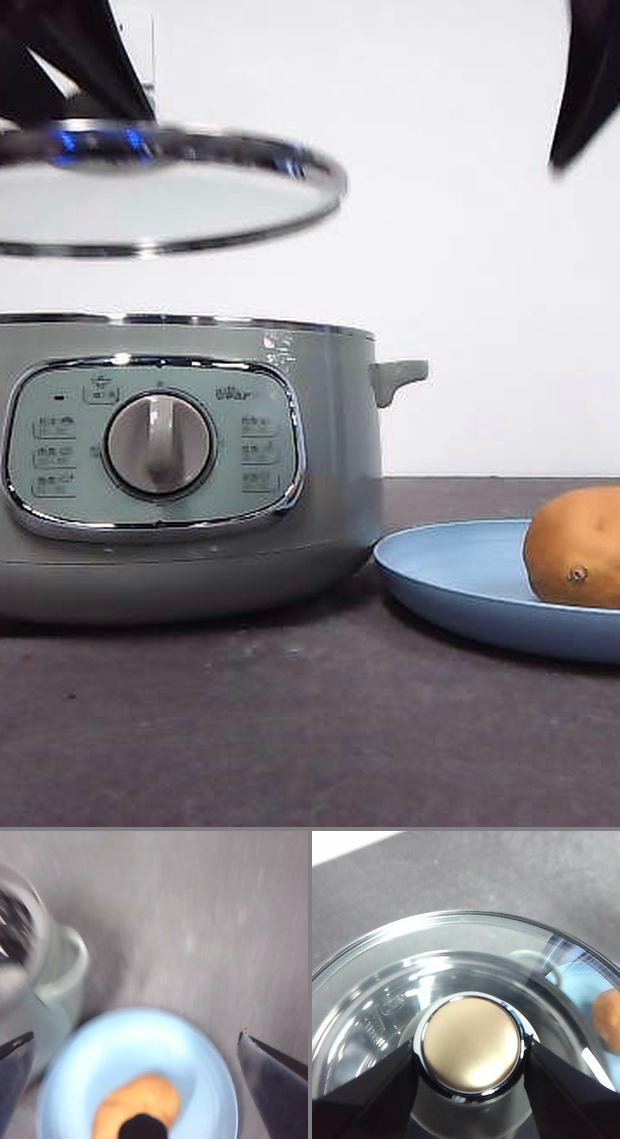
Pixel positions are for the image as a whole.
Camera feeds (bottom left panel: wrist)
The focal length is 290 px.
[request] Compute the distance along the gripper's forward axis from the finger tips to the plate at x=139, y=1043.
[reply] Around 17 centimeters forward.
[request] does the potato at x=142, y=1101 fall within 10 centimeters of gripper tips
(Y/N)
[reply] N
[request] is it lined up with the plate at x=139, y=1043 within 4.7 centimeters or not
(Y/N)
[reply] N
